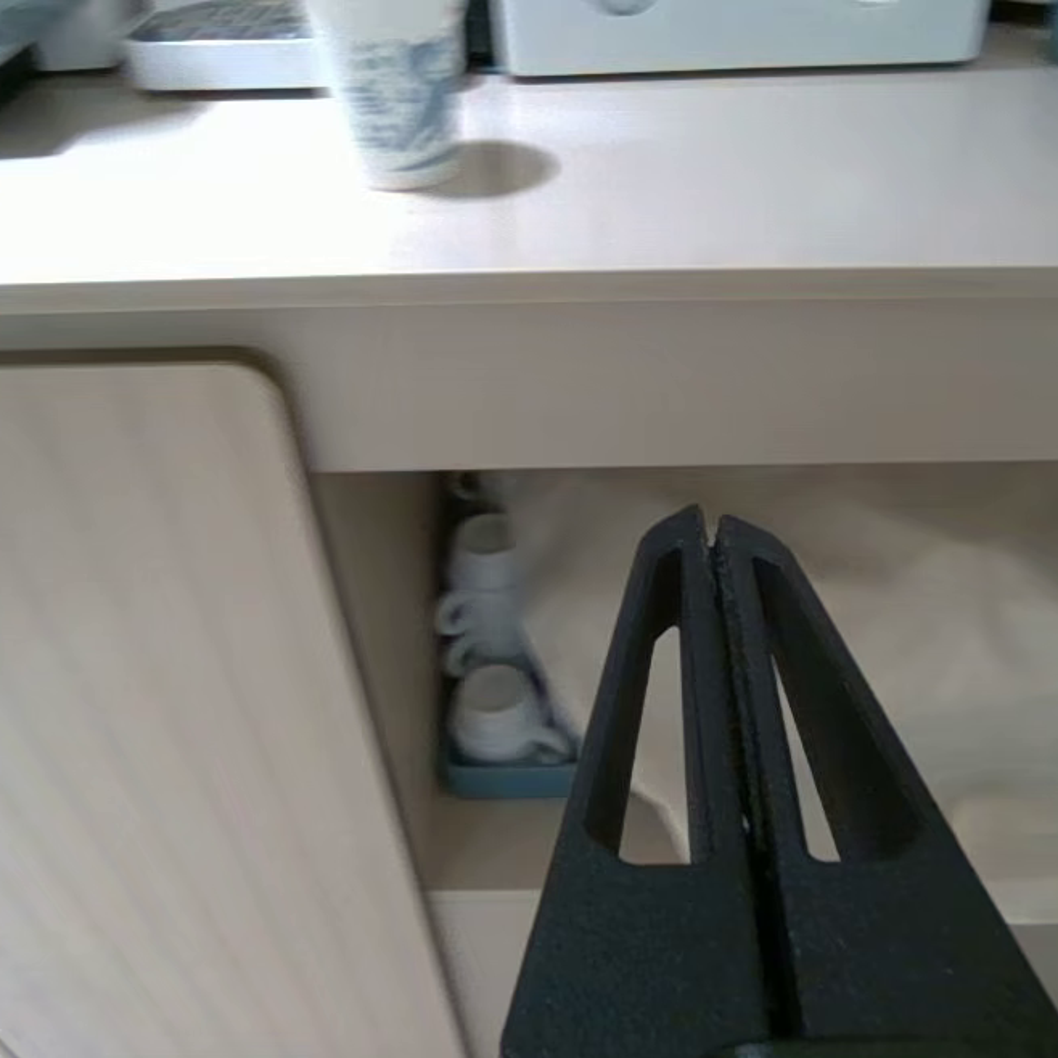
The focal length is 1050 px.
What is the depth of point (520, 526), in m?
0.79
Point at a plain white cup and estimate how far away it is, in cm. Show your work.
Position in the image: (500, 729)
Opposite edges: (510, 666), (510, 762)
Span in the image = 762 − 666 = 96 px
Real span ≈ 7.4 cm
Distance from the camera = focal length × real span ÷ span in the image = 1050 × 7.4 ÷ 96 = 80.9 cm
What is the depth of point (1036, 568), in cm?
71.7
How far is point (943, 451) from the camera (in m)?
0.50
